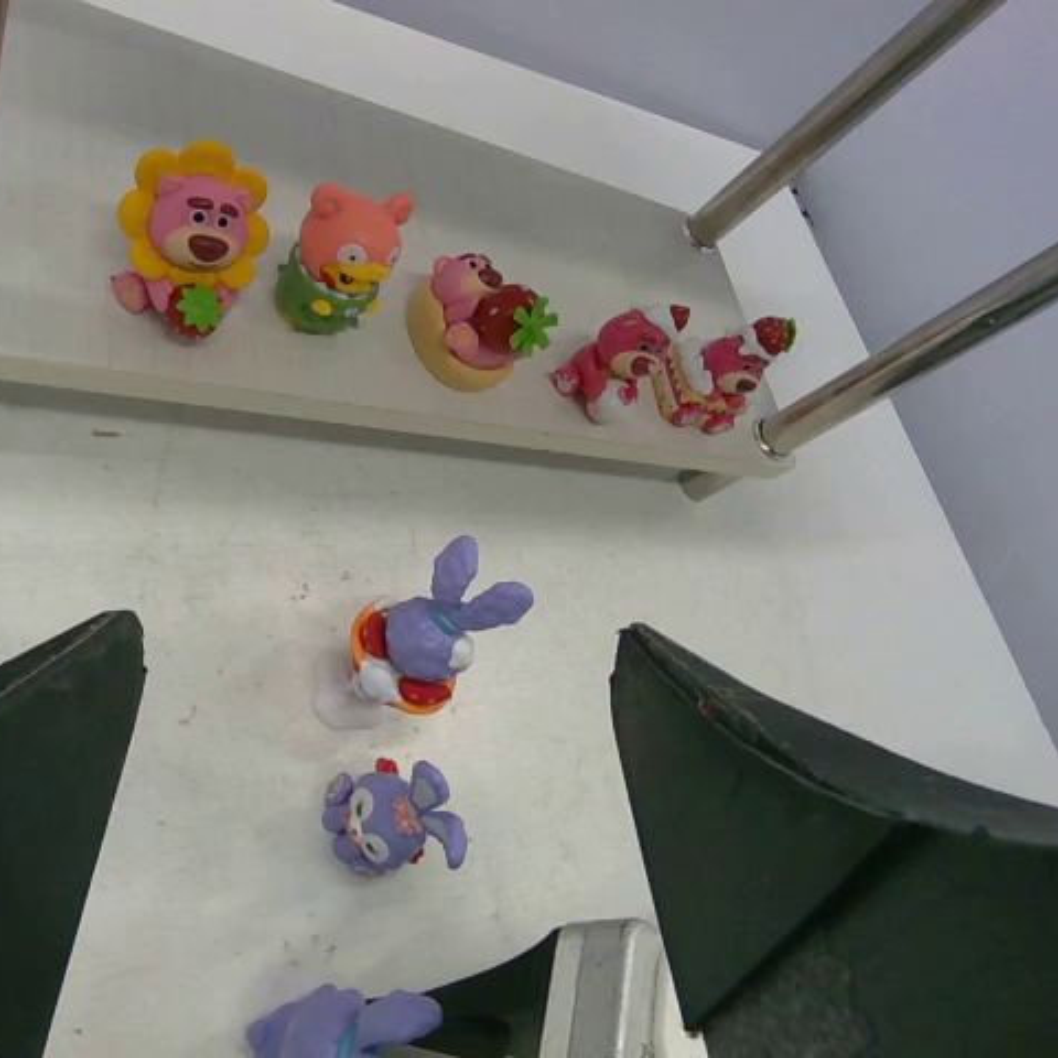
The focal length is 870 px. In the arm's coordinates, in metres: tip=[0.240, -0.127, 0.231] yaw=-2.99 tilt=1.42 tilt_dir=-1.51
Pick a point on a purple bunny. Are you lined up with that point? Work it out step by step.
Purple bunny: pixel (331, 1023)
Going straight down, the gripper lands at: (94, 834)
Gap right in the picture ≈ 0.076 m
Gap up in the picture ≈ -0.059 m
Picture right, in the arm's axes = (cos(yaw), sin(yaw)) = (cos(-2.99), sin(-2.99)) = (-0.989, -0.151)
Picture up, in the arm's axes = (-sin(yaw), cos(yaw)) = (0.151, -0.989)
Move = gap right × picture right + gap up × picture up = 0.076 × (-0.989, -0.151) + (-0.059) × (0.151, -0.989) = (-0.084, 0.047) m
Target = tip + move = (0.240, -0.127) + (-0.084, 0.047) = (0.156, -0.080) m
Distance to move = √((-0.084)² + 0.047²) = 0.096 m
Lined up (within 0.02 m)? 0.096 ≥ 0.02, so no
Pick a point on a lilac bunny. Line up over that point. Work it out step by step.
Lilac bunny: pixel (430, 644)
Going straight down, the gripper lands at: (94, 834)
Gap right in the picture ≈ 0.099 m
Gap up in the picture ≈ 0.070 m
Picture right, in the arm's axes = (cos(yaw), sin(yaw)) = (cos(-2.99), sin(-2.99)) = (-0.989, -0.151)
Picture up, in the arm's axes = (-sin(yaw), cos(yaw)) = (0.151, -0.989)
Move = gap right × picture right + gap up × picture up = 0.099 × (-0.989, -0.151) + 0.070 × (0.151, -0.989) = (-0.087, -0.084) m
Target = tip + move = (0.240, -0.127) + (-0.087, -0.084) = (0.153, -0.211) m
Distance to move = √((-0.087)² + (-0.084)²) = 0.121 m
Already lined up (within 0.02 m)? 0.121 ≥ 0.02, so no
